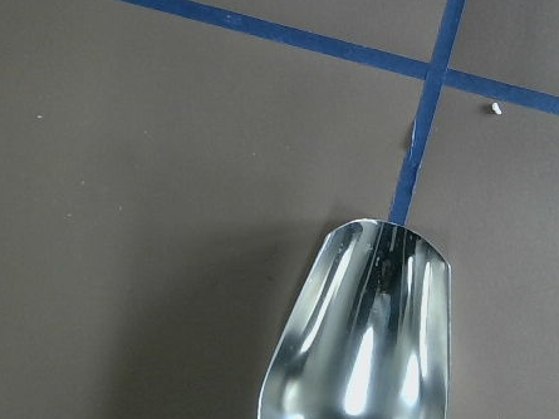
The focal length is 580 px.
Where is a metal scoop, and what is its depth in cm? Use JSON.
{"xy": [354, 388], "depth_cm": 31.5}
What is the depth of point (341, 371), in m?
0.32
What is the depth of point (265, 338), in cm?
34.0
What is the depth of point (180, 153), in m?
0.34
